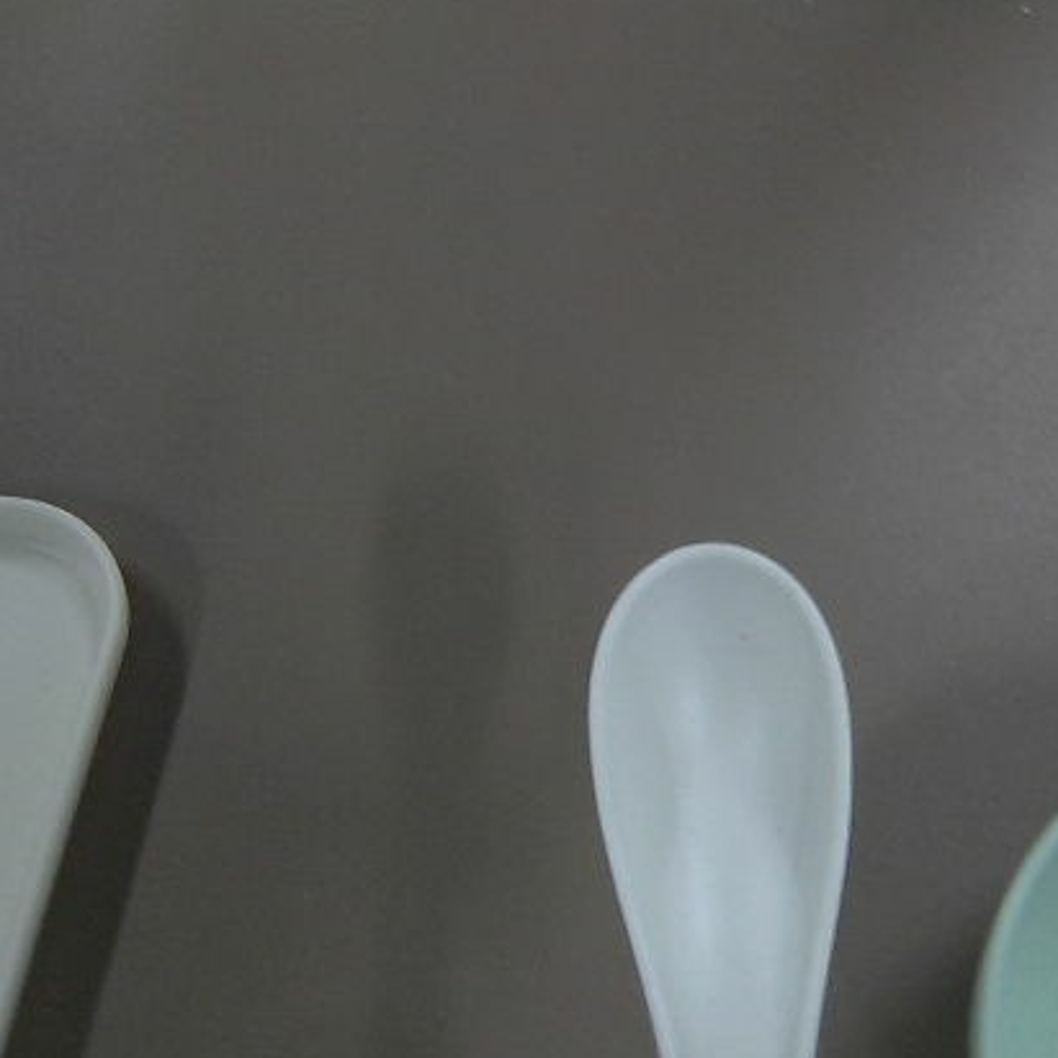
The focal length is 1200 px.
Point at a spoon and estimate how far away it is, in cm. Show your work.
Position in the image: (719, 698)
Opposite edges: (607, 854), (844, 845)
Apparent size = sqrt((844 - 607)**2 + (854 - 845)**2) = 237 px
Actual size ~ 4.0 cm
Depth = focal length * actual size / apparent size = 1200 * 4.0 / 237 = 20.3 cm
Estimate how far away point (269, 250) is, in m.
0.34
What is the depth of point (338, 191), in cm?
35.5
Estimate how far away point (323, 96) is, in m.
0.37
